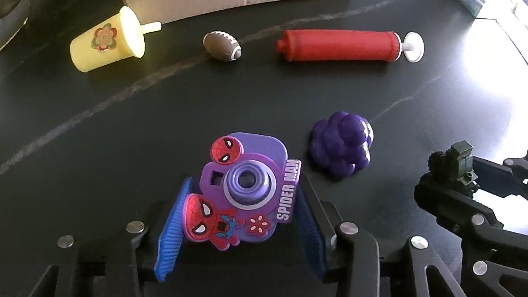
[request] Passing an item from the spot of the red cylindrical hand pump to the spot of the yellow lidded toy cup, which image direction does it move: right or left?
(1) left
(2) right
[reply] (1)
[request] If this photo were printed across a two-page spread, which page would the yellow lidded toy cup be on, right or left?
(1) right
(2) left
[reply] (2)
